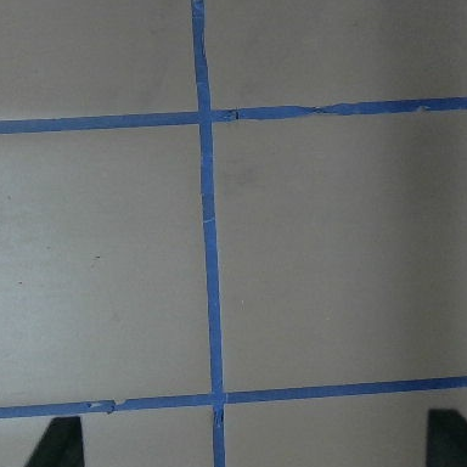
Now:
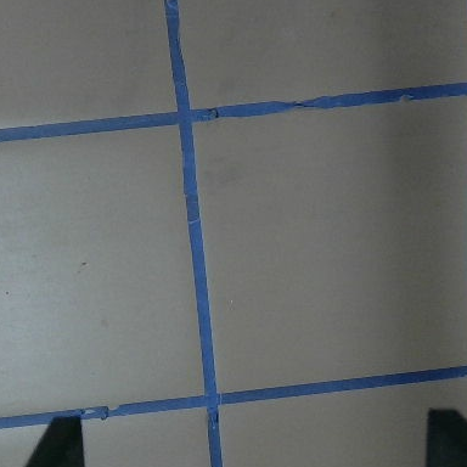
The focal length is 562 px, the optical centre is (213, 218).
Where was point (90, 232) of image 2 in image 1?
[106, 227]
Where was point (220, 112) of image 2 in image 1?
[240, 114]
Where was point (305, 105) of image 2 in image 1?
[324, 110]
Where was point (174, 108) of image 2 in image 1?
[195, 108]
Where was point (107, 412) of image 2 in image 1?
[114, 406]
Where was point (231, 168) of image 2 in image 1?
[248, 169]
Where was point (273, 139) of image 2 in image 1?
[290, 142]
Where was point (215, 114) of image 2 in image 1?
[235, 116]
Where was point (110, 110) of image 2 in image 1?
[131, 106]
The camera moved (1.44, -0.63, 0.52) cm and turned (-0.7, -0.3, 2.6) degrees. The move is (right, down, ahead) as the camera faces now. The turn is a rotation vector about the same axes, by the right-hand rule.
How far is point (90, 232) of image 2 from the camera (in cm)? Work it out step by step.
In image 1: (106, 227)
Lens distortion: small
With the camera's turn undone = (106, 227) rotated by (0.7, 0.3, -2.6) degrees = (109, 225)
Shift in x = 109 - 90 = 19 px
Pixels from centre = 109 - 213 = -104 px
Depth = (focal length * move right - pixels from centre * move ahead) / shift = (562 * 1.44 - (-104) * 0.52) / 19 = (809.28 - (-54.08)) / 19 = 863.36 / 19 = 45.4 cm
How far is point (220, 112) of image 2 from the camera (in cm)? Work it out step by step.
In image 1: (240, 114)
Lens distortion: small
With the camera's turn undone = (240, 114) rotated by (0.7, 0.3, -2.6) degrees = (238, 106)
Shift in x = 238 - 220 = 18 px
Pixels from centre = 238 - 213 = 25 px
Depth = (focal length * move right - pixels from centre * move ahead) / shift = (562 * 1.44 - 25 * 0.52) / 18 = (809.28 - 13) / 18 = 796.28 / 18 = 44.2 cm
